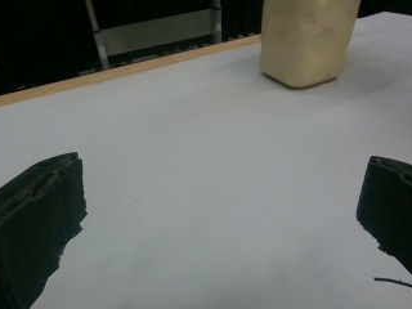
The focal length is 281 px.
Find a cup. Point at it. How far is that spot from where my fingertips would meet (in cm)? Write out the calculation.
Where the fingertips would meet: pixel (218, 173), depth: about 11.4 cm
Cup: pixel (306, 39), depth: about 29.6 cm
Forward = object depth - fingertip depth = 29.6 - 11.4 = 18.2 cm
Right of the fingertips: about 11.0 cm
Down from the fingertips: about -13.0 cm
Straight-line distance = sqrt(forward^2 + right^2 + down^2) = sqrt(18.2^2 + 11.0^2 + (-13.0)^2) = 24.9 cm
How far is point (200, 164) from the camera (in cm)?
24.3
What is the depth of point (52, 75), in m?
1.615
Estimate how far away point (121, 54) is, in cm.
170.9
